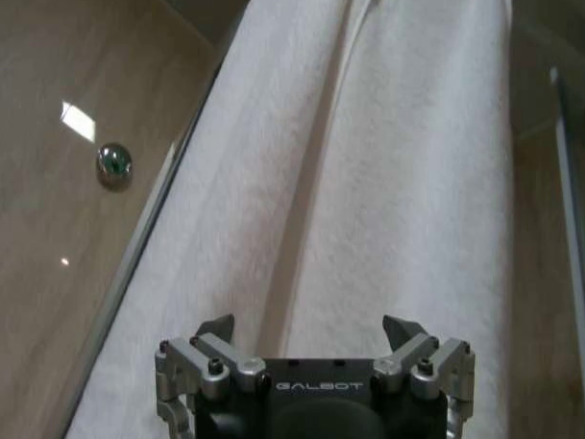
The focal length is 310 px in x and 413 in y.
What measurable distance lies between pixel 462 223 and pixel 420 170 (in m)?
0.07

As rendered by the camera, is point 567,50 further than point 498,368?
Yes

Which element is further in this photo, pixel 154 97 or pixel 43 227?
pixel 154 97

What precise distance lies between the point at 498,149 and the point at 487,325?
0.12 metres

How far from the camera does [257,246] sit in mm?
223

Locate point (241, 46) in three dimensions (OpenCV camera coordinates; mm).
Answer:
(-70, -183, 440)

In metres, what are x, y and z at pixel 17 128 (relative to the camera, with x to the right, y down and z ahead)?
(-0.684, -0.170, 0.780)

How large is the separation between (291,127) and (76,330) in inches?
30.18

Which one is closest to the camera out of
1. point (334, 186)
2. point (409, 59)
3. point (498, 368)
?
point (498, 368)

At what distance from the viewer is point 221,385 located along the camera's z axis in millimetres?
118

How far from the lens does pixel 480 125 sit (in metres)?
0.28

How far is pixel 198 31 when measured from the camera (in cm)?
106.3

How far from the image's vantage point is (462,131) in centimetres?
28.8

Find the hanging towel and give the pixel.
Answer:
[367, 179]

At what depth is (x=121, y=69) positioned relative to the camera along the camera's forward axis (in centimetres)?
92.5

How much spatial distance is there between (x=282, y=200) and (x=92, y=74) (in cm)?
89.6

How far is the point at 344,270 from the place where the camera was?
0.853 feet

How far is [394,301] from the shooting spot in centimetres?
25.3
